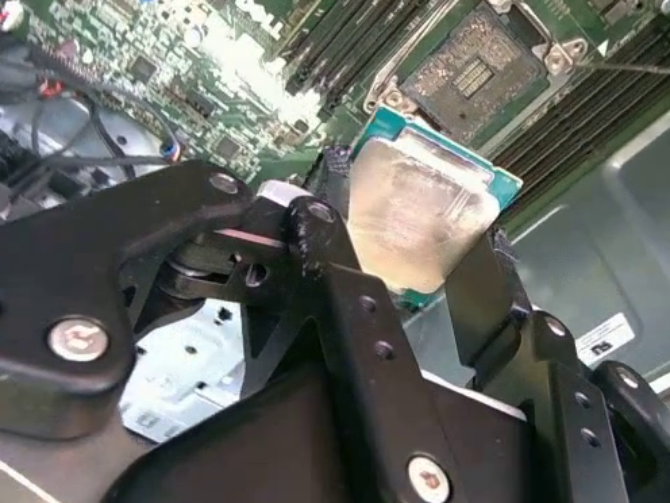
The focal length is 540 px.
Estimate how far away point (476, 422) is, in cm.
8.5
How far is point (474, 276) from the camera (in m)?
0.15
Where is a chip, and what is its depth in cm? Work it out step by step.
Position in the image: (485, 64)
Endpoints: (433, 119), (517, 35)
Size in the image = √((517 − 433)² + (119 − 35)²) = 119 px
Real size ≈ 5.8 cm
Distance from the camera = focal length × real size / size in the image = 540 × 5.8 / 119 = 26.3 cm
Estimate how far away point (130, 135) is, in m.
0.31
